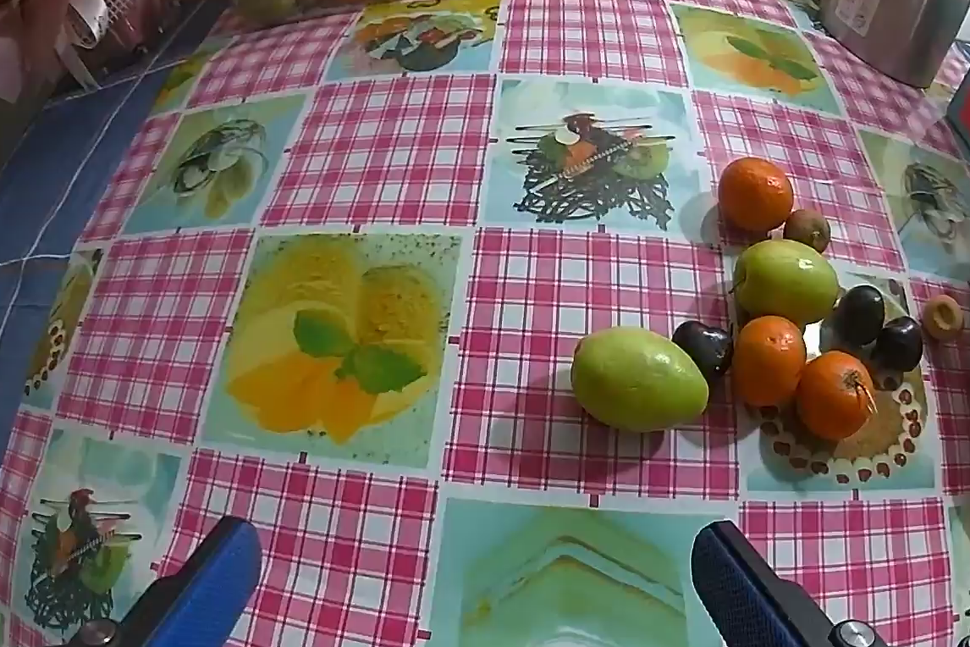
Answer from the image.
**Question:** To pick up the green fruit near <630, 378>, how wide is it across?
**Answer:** Best guess: 3.7 cm.

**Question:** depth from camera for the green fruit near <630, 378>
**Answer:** Around 18.0 cm.

